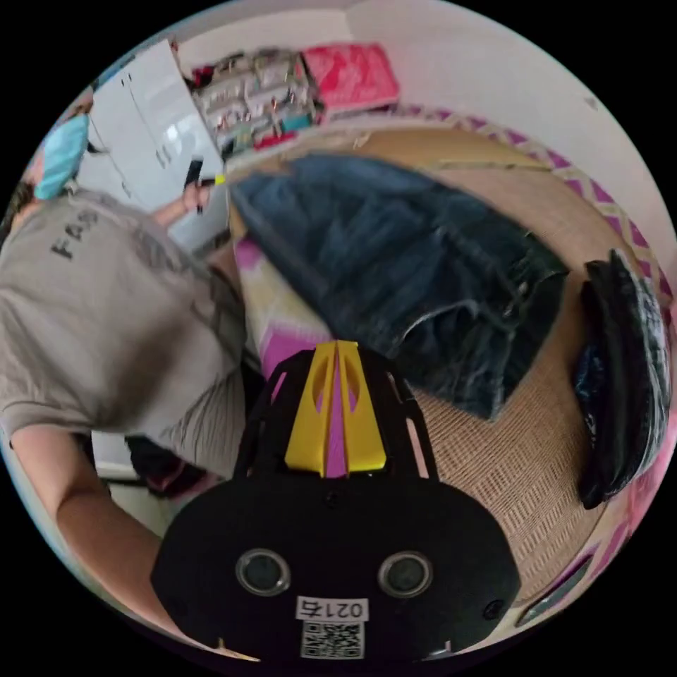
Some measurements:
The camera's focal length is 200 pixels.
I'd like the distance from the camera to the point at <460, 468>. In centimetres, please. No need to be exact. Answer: Roughly 26 centimetres.
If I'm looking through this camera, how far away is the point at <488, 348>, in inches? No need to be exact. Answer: Roughly 12 inches.
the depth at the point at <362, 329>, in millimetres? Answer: Roughly 350 millimetres.
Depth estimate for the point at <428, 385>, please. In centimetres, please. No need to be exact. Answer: Roughly 31 centimetres.
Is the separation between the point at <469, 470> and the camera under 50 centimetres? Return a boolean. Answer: True
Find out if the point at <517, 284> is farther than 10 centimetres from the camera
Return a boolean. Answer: True
